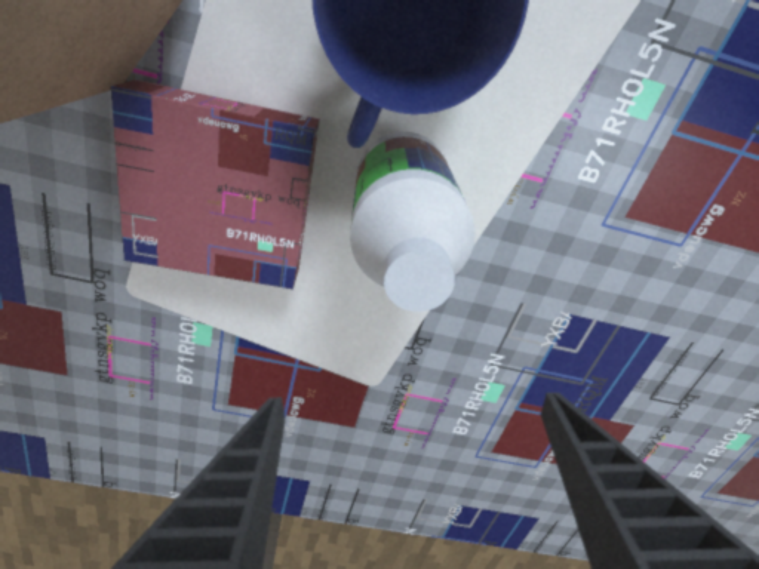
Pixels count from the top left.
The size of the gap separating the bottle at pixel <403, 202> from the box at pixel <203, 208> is 3.0 cm.
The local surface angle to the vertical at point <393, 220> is 33 degrees.
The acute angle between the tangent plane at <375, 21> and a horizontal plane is 0 degrees.
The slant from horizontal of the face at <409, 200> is 57 degrees.
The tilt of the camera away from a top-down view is 30 degrees.
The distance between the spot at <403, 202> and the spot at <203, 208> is 14.9 cm.
